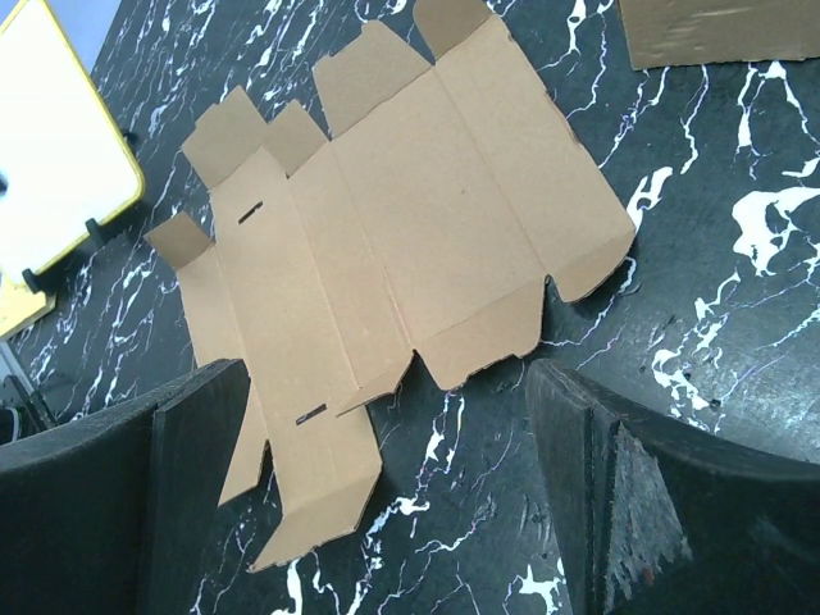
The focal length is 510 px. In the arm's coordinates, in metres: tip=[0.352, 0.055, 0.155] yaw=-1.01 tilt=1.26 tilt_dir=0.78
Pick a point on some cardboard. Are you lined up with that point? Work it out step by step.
Cardboard: at (393, 240)
Spot straight below the gripper: (542, 413)
Offset right in the image ~ -0.090 m
Offset up in the image ~ 0.122 m
Image right, in the arm's axes = (cos(yaw), sin(yaw)) = (cos(-1.01), sin(-1.01)) = (0.532, -0.847)
Image up, in the arm's axes = (-sin(yaw), cos(yaw)) = (0.847, 0.532)
Move = offset right * image right + offset up * image up = -0.090 * (0.532, -0.847) + 0.122 * (0.847, 0.532) = (0.055, 0.141) m
Target = tip + move = (0.352, 0.055) + (0.055, 0.141) = (0.407, 0.196) m
Distance to move = sqrt(0.055**2 + 0.141**2) = 0.151 m
Lined up (within 0.02 m)? 0.151 >= 0.02, so no
